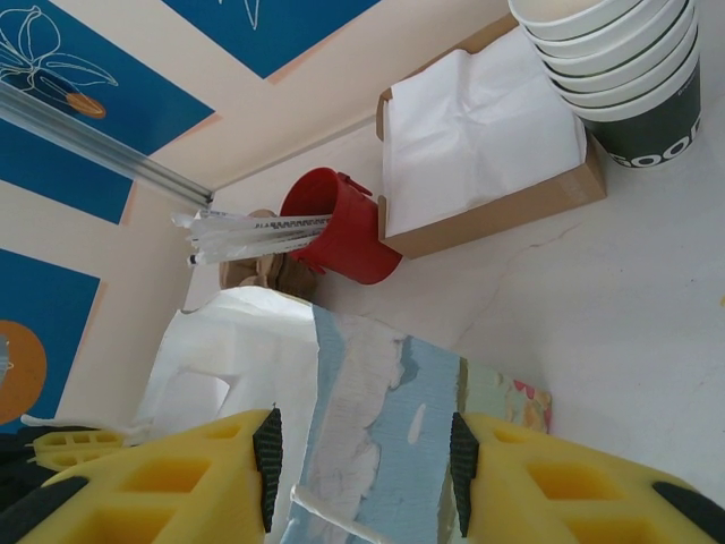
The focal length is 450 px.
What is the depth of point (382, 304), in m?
0.507
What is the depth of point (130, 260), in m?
0.854
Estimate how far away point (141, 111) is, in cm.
72.8
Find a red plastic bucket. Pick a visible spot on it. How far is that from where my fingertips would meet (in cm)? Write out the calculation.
Where the fingertips would meet: pixel (366, 431), depth ≈ 9.4 cm
Red plastic bucket: pixel (348, 248), depth ≈ 46.2 cm
Ahead = object depth − fingertip depth = 46.2 − 9.4 = 36.8 cm
Right of the fingertips ≈ -1.4 cm
Down from the fingertips ≈ -5.8 cm
Total distance = √(ahead² + right² + down²) = √(36.8² + (-1.4)² + (-5.8)²) = 37.3 cm
